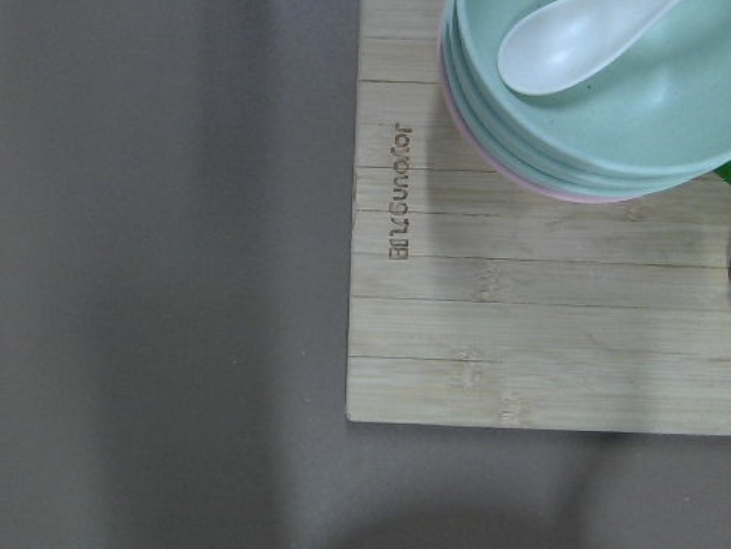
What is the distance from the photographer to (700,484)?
371 mm

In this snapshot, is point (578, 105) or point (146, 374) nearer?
point (578, 105)

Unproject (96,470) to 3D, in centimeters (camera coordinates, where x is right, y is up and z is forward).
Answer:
(-14.4, -10.4, 35.9)

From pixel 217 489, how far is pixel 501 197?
0.707 ft

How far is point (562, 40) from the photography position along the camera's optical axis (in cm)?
29.2

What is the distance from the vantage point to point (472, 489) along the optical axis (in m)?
0.367

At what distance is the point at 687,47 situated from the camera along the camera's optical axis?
0.299 meters

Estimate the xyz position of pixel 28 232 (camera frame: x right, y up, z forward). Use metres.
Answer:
(-0.182, 0.023, 0.358)

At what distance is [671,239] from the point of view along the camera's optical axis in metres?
0.362

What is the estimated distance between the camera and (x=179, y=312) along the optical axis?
0.361 m

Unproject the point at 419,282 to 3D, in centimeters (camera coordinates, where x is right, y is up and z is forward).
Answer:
(2.8, -0.4, 35.8)

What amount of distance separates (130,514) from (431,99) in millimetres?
272

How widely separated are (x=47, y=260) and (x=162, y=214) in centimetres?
6.7

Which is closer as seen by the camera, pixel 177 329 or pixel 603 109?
pixel 603 109

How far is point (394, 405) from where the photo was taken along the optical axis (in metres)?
0.357

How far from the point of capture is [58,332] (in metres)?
0.358

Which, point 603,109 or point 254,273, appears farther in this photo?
point 254,273

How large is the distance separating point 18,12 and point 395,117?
8.43 inches

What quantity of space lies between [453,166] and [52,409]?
0.250m

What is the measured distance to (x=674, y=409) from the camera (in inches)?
14.31

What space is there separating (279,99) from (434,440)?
0.657ft
